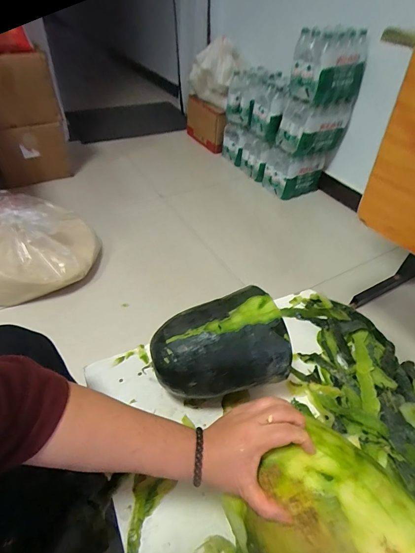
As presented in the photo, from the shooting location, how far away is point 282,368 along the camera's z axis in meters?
0.515

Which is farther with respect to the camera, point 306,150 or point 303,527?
point 306,150

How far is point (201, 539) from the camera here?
0.443 metres

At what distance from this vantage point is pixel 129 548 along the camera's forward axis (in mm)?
434

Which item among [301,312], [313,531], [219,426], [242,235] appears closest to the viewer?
[313,531]

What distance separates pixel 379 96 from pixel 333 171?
13.63 inches

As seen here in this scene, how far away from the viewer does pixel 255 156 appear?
1.608m

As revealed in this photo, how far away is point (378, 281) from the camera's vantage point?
1.129m

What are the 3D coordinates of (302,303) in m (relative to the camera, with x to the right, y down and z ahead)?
(0.224, 0.064, 0.754)

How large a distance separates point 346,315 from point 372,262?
64.0cm

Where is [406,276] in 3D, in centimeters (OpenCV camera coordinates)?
(72.2, -0.1, 115.9)

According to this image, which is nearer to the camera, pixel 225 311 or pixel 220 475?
pixel 220 475

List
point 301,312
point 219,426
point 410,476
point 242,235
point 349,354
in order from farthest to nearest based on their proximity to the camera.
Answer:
1. point 242,235
2. point 301,312
3. point 349,354
4. point 410,476
5. point 219,426

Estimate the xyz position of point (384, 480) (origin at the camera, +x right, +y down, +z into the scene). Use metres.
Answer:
(0.199, 0.230, 0.360)

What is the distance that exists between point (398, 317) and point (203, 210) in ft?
3.315

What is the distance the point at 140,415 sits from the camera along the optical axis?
0.378m

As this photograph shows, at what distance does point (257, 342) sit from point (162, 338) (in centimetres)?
15.6

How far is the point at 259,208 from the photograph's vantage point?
1.613 metres

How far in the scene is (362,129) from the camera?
4.710 ft

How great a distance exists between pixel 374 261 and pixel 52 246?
1.177 metres

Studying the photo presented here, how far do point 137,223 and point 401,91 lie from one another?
3.973 feet

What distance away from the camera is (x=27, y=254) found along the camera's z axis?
1026 mm

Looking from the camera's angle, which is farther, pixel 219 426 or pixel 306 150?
pixel 306 150
